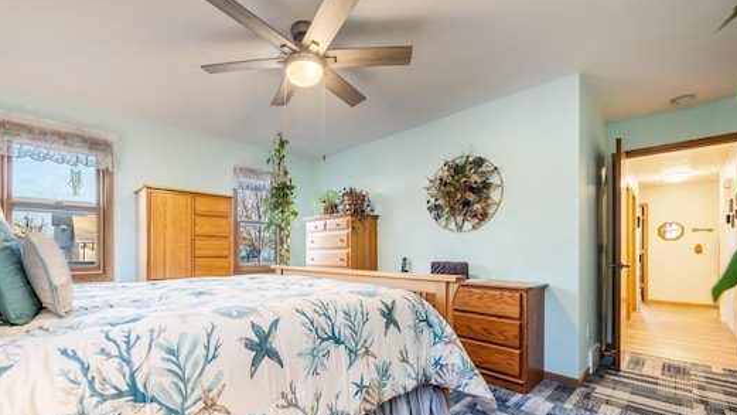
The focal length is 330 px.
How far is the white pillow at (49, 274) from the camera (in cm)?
110.4
